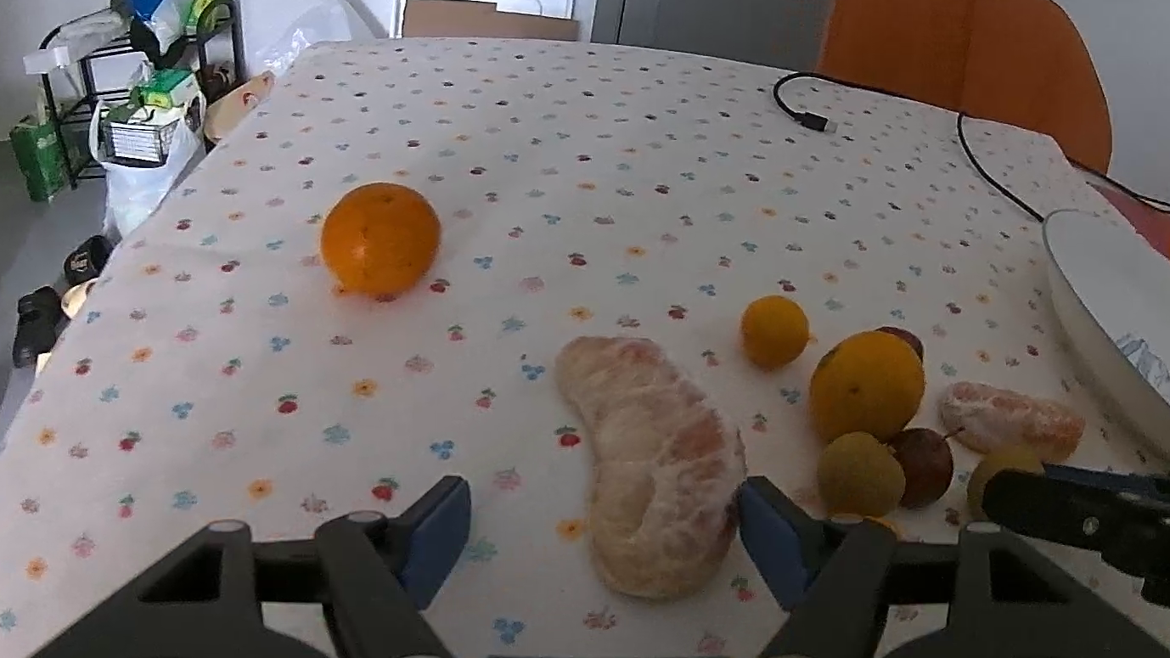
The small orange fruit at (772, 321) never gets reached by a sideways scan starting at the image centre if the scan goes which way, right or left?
left
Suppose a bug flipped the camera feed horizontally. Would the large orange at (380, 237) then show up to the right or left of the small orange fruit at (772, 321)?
right
